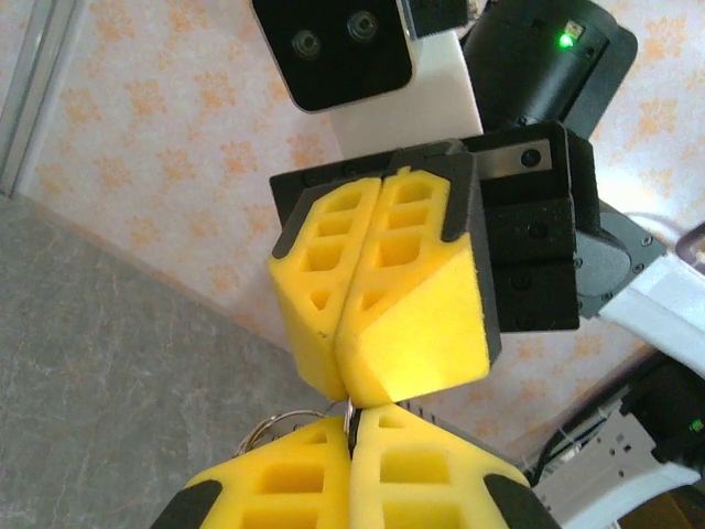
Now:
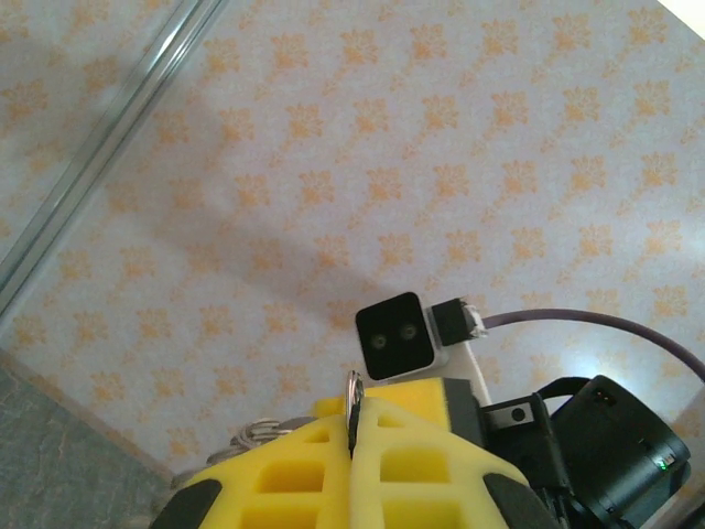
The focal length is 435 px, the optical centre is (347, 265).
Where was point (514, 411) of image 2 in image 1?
moved
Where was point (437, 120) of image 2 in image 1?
out of view
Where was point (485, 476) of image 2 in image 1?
on the gripper
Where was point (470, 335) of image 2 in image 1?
moved
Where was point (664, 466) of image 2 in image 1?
moved
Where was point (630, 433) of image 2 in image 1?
moved
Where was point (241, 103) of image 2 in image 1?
out of view
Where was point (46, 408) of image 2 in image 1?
[91, 253]
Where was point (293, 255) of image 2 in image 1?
hidden
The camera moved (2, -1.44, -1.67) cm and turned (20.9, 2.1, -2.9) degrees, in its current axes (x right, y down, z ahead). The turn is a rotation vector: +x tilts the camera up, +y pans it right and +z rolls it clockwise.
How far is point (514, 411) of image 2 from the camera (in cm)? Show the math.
In image 1: it moved, so can't triangulate
Depth: about 20.0 cm
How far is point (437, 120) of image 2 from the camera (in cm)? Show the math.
In image 1: out of view, so can't triangulate
Depth: about 60.0 cm
